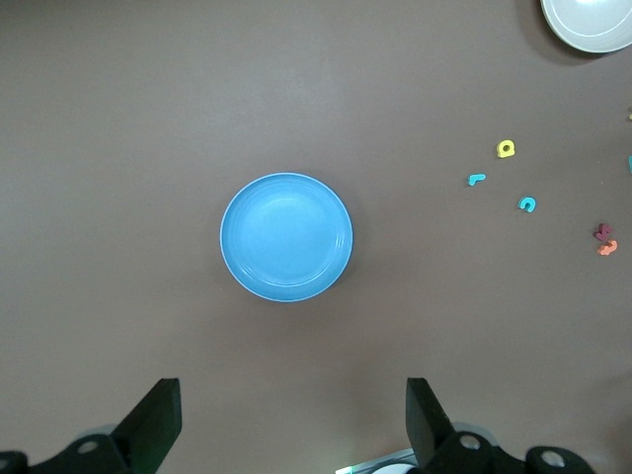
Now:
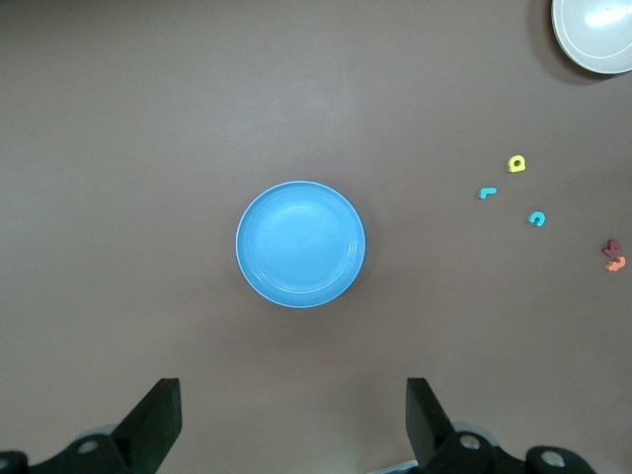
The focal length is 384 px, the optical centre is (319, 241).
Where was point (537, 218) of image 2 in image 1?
[528, 204]
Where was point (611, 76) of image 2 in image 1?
[603, 55]
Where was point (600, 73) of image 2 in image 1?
[591, 52]
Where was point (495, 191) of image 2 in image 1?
[484, 177]
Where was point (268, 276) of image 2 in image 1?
[254, 271]
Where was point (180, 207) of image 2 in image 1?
[162, 203]
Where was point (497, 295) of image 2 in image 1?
[488, 283]
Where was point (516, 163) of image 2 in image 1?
[506, 148]
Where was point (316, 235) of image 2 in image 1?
[302, 227]
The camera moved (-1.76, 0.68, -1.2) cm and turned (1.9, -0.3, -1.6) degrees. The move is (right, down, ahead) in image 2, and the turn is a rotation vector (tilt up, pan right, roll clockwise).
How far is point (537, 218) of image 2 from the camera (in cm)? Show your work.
Same point in image 1: (528, 204)
Lens distortion: small
Corrected for the turn = (528, 204) rotated by (-1.9, 0.3, 1.6) degrees = (531, 223)
Shift in x = 531 - 537 = -6 px, too small to triangulate
Depth ≈ 62.4 cm
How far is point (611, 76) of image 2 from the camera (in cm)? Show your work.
Same point in image 1: (603, 55)
Lens distortion: small
Corrected for the turn = (603, 55) rotated by (-1.9, 0.3, 1.6) degrees = (607, 78)
Shift in x = 607 - 611 = -4 px, too small to triangulate
Depth ≈ 59.3 cm
